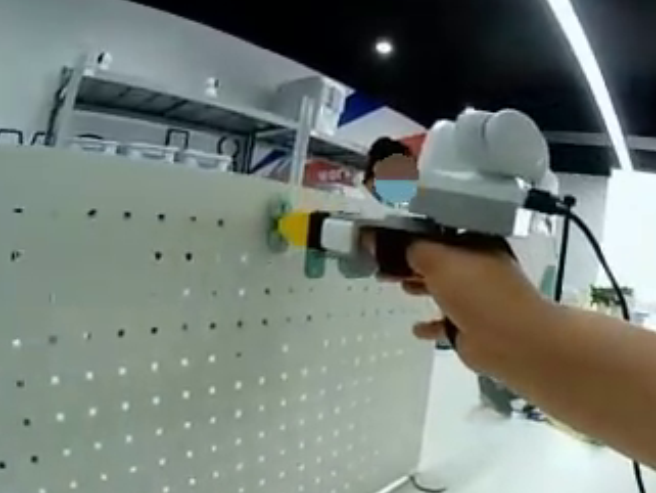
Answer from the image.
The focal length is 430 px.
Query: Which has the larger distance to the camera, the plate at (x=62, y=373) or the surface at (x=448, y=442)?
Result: surface at (x=448, y=442)
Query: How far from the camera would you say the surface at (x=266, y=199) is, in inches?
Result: 13.8
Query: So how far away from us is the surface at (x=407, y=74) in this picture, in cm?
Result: 417.5
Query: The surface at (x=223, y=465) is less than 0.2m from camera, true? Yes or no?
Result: no
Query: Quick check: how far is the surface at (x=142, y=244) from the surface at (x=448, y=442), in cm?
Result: 63.3
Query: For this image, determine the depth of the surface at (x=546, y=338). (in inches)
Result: 7.5
